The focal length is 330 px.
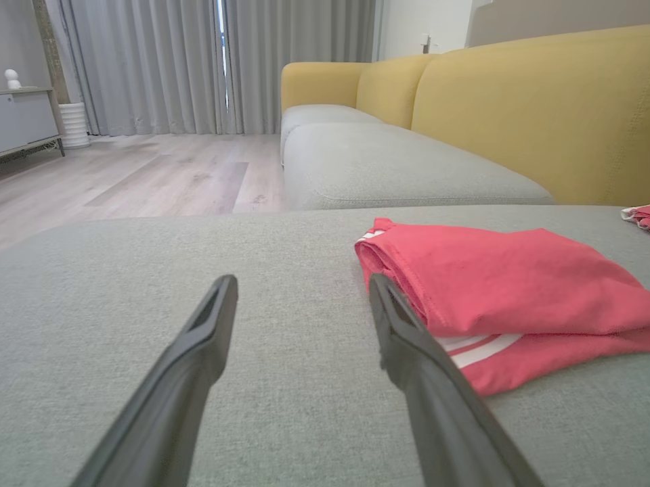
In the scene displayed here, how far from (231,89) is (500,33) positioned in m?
2.638

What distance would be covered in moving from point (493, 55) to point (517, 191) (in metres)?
0.612

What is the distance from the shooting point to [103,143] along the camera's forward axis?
2.977m

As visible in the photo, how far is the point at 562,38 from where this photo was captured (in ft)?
2.795

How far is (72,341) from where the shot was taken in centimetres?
21.7

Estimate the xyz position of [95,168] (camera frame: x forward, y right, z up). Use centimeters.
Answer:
(211.5, -154.7, 50.8)

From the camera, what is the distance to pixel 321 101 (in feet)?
8.857

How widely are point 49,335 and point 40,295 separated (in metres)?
0.069

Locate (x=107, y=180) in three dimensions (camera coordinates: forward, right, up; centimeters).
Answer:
(186.9, -129.0, 37.9)

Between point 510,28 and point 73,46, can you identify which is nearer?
point 510,28

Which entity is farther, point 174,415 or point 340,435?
point 340,435

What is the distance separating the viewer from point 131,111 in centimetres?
332.5

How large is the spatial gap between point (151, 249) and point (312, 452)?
10.72 inches

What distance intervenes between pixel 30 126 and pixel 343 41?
2783 millimetres

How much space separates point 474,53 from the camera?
3.918 ft

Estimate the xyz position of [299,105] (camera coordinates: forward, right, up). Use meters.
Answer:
(2.718, -0.209, 1.126)

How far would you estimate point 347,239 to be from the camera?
36.9cm

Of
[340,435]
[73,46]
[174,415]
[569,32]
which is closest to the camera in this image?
[174,415]

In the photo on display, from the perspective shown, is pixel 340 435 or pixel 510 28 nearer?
pixel 340 435

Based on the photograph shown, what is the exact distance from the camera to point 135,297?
0.264 meters

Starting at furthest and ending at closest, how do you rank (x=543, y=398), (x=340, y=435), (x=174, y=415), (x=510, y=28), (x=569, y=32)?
(x=510, y=28) → (x=569, y=32) → (x=543, y=398) → (x=340, y=435) → (x=174, y=415)

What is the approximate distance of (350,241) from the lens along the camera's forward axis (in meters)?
0.365

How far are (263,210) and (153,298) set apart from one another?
1.299 meters
